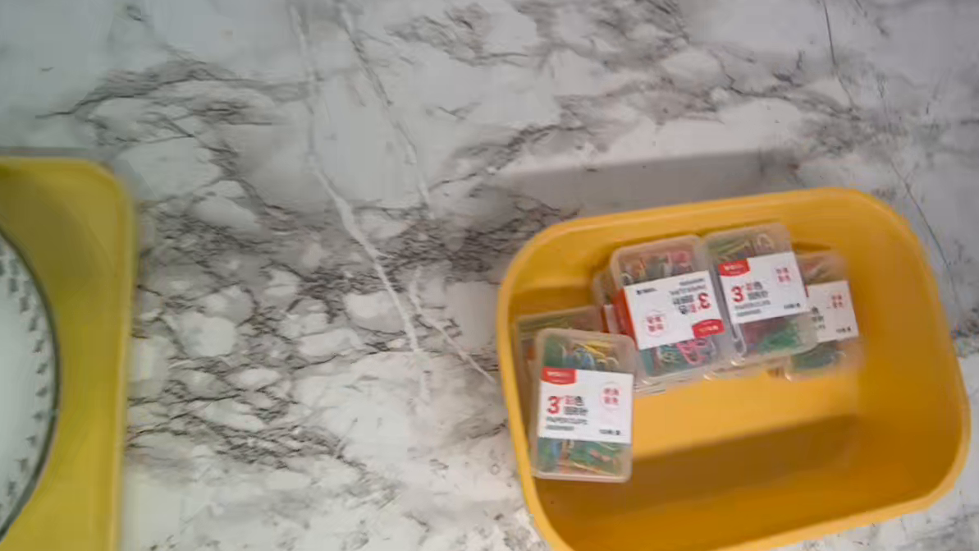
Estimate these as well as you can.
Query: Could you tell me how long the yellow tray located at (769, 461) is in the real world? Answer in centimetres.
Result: around 23.3 cm
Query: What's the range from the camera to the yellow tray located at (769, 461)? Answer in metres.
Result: The camera is 0.330 m from the yellow tray located at (769, 461).
